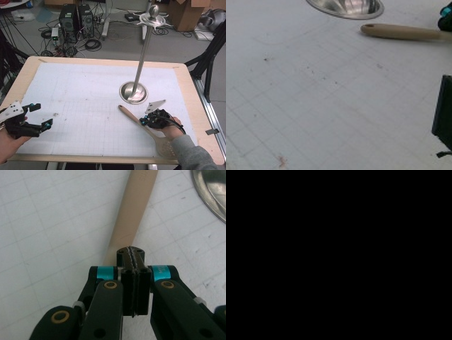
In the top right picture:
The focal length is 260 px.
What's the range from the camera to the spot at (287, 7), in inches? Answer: around 17 in
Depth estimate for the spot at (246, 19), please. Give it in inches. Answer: around 15 in
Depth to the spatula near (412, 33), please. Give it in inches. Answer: around 16 in
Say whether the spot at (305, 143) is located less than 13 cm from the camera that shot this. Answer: no
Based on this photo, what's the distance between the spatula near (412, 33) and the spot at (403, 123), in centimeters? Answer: around 18 cm
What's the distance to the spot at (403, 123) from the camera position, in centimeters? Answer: around 28 cm
